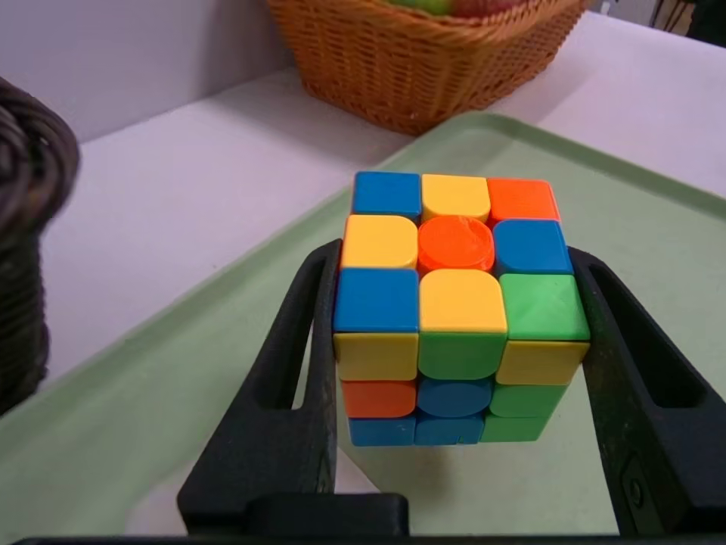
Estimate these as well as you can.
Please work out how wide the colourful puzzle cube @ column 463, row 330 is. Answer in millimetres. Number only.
58
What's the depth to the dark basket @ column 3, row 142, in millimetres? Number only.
120
